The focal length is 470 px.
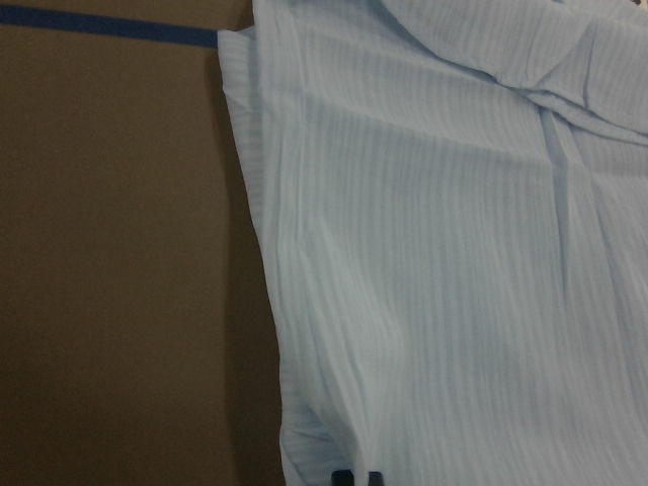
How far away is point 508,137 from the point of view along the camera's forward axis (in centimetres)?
24.5

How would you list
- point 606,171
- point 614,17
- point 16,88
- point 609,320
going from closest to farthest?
point 16,88, point 609,320, point 606,171, point 614,17

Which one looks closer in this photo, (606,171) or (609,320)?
(609,320)

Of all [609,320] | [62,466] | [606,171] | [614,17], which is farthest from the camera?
[614,17]

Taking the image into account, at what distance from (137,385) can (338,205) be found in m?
0.108

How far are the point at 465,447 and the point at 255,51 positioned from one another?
0.198 m

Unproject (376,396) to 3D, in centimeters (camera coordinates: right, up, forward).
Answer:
(1.9, -5.7, 17.7)

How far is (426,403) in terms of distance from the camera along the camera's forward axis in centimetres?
19.3

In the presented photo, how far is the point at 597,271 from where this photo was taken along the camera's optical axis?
234 millimetres

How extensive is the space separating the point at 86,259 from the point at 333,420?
10.9 centimetres

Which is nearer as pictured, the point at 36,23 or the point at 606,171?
the point at 36,23

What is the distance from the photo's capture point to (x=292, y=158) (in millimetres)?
208

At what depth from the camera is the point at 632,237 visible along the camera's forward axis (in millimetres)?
247

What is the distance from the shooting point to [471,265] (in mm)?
216

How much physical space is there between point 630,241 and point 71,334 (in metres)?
0.264

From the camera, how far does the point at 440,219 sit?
0.221 metres

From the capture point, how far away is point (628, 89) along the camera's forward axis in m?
0.279

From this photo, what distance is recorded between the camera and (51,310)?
0.554ft

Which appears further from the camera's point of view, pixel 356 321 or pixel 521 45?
pixel 521 45

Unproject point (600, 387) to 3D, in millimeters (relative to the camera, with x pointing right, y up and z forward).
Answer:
(128, -65, 217)

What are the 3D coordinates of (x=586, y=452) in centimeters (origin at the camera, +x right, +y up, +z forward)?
(11.4, -9.0, 20.4)

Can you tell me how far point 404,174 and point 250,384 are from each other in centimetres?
11.6

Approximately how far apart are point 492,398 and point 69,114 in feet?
0.698
